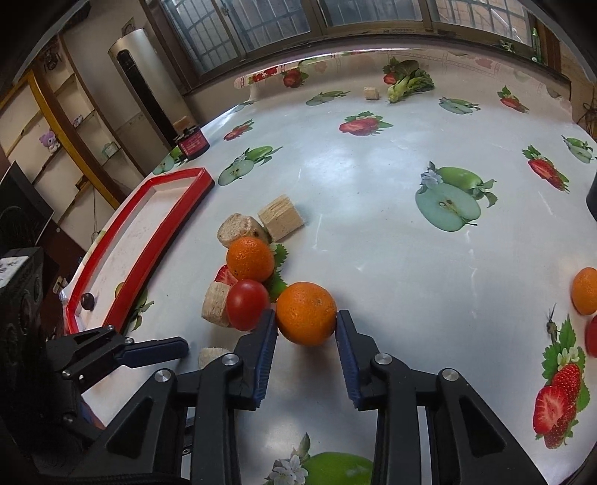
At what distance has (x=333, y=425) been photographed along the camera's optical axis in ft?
0.341

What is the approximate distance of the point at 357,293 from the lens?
0.148 metres

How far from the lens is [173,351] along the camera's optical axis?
0.144m

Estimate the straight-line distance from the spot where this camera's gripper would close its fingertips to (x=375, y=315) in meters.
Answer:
0.044

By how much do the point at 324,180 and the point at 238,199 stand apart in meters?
0.101

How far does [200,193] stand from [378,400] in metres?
0.294

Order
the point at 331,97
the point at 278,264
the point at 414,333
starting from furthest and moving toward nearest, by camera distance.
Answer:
1. the point at 331,97
2. the point at 278,264
3. the point at 414,333

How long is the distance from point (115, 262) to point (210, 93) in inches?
74.54

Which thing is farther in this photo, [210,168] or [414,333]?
[210,168]

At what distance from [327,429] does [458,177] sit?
0.234m

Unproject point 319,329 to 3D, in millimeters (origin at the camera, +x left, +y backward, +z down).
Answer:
(-8, -113, 37)

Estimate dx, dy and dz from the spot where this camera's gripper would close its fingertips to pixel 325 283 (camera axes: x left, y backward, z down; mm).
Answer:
(-13, -30, -18)

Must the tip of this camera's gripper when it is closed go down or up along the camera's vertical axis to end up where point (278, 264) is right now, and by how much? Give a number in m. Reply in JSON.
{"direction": "up", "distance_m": 0.031}

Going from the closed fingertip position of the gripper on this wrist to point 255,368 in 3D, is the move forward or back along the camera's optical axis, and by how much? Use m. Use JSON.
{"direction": "back", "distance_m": 0.055}

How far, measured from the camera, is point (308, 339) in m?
0.115

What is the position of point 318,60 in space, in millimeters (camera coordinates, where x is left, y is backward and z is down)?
(-30, -367, -431)

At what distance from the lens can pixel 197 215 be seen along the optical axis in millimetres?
266

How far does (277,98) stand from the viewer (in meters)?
0.492

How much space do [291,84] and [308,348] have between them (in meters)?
0.619

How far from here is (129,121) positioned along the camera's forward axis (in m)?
1.375

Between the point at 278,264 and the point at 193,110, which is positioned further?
the point at 193,110

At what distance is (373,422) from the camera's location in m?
0.099

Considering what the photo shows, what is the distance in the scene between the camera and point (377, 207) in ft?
0.604

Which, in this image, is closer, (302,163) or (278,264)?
(278,264)

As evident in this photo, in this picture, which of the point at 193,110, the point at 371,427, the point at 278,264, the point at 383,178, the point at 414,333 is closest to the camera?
the point at 371,427

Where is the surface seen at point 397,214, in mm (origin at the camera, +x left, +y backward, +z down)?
(-75, -174, -34)

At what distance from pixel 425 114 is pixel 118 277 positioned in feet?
1.693
